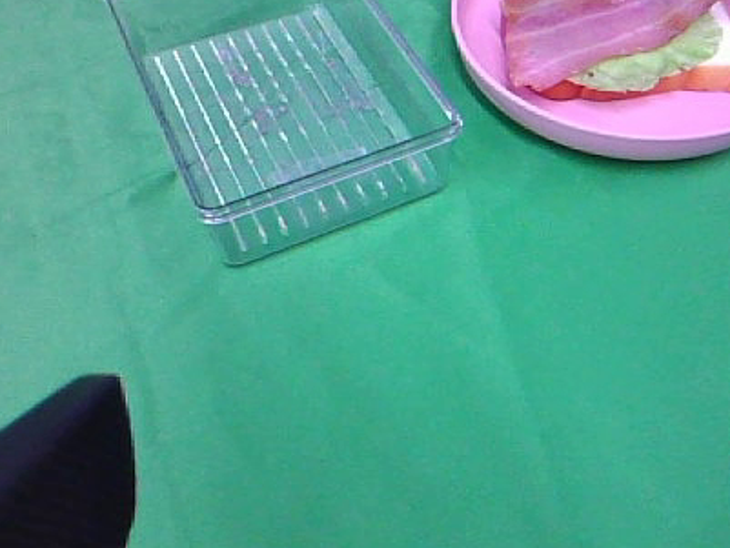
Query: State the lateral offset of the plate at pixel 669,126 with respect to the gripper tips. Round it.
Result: Right: 14 centimeters
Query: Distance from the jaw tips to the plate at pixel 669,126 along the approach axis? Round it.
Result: 37 centimeters
